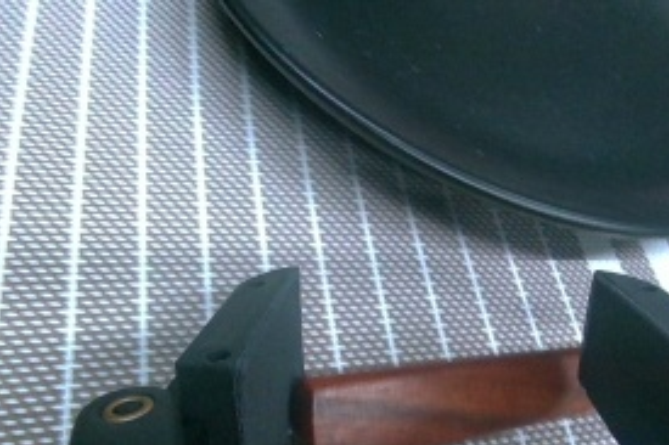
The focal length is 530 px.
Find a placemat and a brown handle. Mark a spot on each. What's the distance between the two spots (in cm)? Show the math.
Placemat: at (147, 176), depth ≈ 12.3 cm
Brown handle: at (375, 417), depth ≈ 10.0 cm
Gap across the image ≈ 7.4 cm
Depth gap = 12.3 − 10.0 = 2.3 cm
Distance = √(gap across the image² + depth gap²) = √(7.4² + 2.3²) = 7.7 cm
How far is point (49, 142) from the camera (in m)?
0.12
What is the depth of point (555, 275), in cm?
14.5
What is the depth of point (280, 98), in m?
0.15
